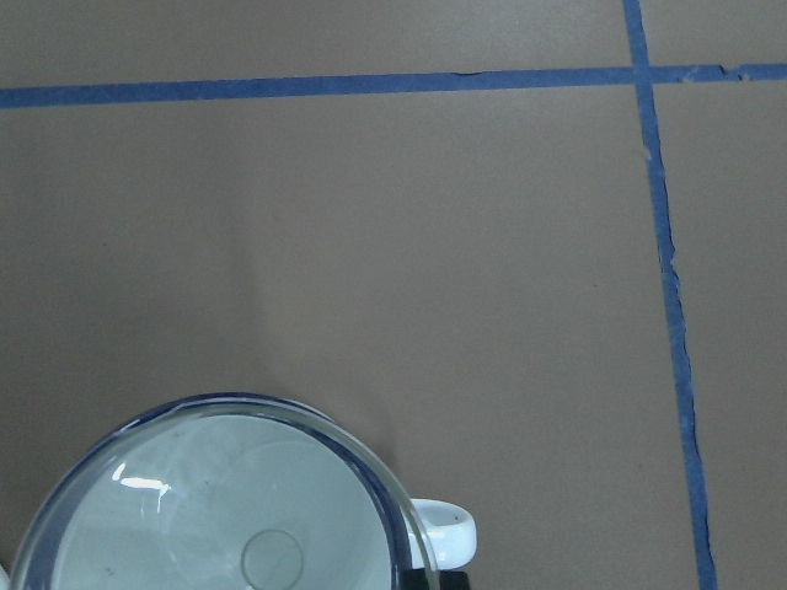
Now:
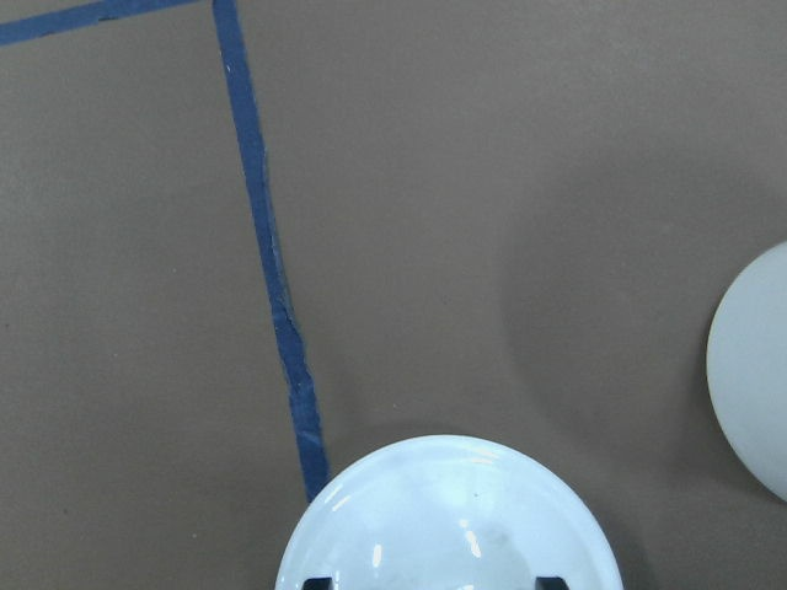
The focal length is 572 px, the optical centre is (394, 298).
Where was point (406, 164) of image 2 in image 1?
out of view
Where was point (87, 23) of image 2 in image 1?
out of view
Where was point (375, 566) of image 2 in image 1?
out of view
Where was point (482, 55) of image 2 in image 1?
[42, 209]
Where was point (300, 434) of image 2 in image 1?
out of view
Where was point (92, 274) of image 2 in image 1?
out of view
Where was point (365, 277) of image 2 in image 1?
out of view
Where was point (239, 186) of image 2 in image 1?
out of view
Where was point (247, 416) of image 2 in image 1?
out of view
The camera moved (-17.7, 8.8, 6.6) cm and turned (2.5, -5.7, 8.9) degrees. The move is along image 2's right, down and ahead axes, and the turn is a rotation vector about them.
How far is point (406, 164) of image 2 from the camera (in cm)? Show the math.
Same point in image 1: out of view, so can't triangulate
Depth: about 21.5 cm
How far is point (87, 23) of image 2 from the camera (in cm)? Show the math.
Same point in image 1: out of view, so can't triangulate
Depth: about 22.8 cm
